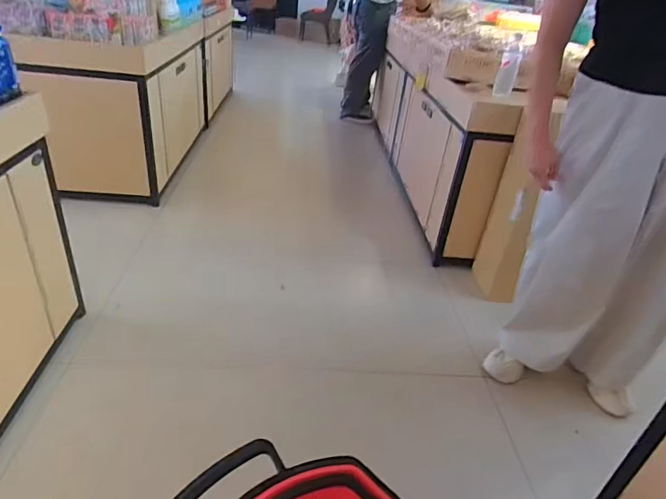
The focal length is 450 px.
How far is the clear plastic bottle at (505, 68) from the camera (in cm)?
161.3
